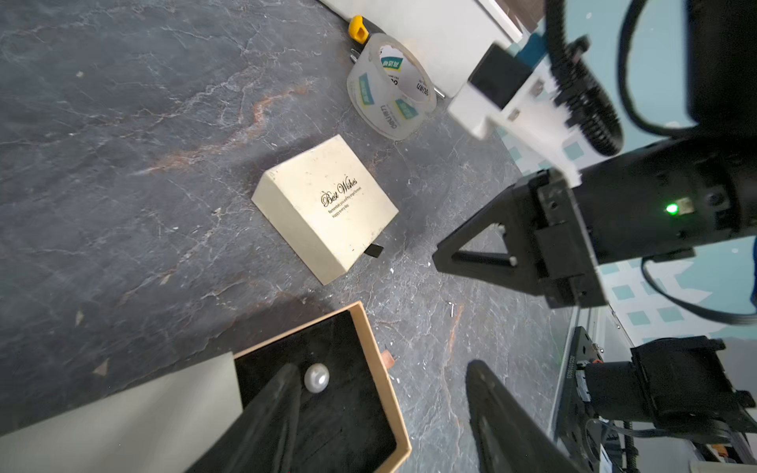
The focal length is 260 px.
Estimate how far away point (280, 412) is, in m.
0.079
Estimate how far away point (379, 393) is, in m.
0.170
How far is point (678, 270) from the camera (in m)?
0.506
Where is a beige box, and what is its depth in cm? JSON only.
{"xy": [319, 196], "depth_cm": 18.3}
